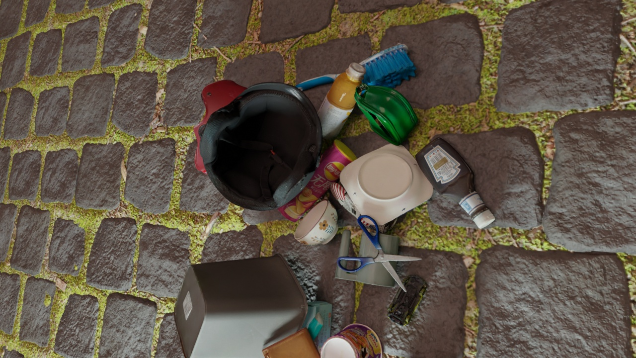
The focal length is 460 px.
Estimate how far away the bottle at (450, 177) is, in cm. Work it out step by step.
Edge pixels: (426, 144), (487, 226)
Actual span across the line of sight ≈ 20.2 cm
Span in the image = √((487 − 426)² + (226 − 144)²) = 102 px
Distance = focal length × actual span ÷ span in the image = 460 × 20.2 ÷ 102 = 91.1 cm
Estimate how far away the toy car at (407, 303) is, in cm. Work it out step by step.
Edge pixels: (419, 277), (394, 322)
Actual span across the line of sight ≈ 10.5 cm
Span in the image = √((419 − 394)² + (322 − 277)²) = 51 px
Distance = focal length × actual span ÷ span in the image = 460 × 10.5 ÷ 51 = 94.7 cm
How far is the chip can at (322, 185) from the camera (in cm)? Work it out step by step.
Edge pixels: (347, 146), (286, 218)
Actual span across the line of sight ≈ 22.0 cm
Span in the image = √((347 − 286)² + (218 − 146)²) = 94 px
Distance = focal length × actual span ÷ span in the image = 460 × 22.0 ÷ 94 = 107.7 cm
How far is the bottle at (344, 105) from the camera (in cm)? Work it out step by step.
Edge pixels: (363, 66), (323, 138)
Actual span across the line of sight ≈ 18.3 cm
Span in the image = √((363 − 323)² + (138 − 66)²) = 82 px
Distance = focal length × actual span ÷ span in the image = 460 × 18.3 ÷ 82 = 102.7 cm
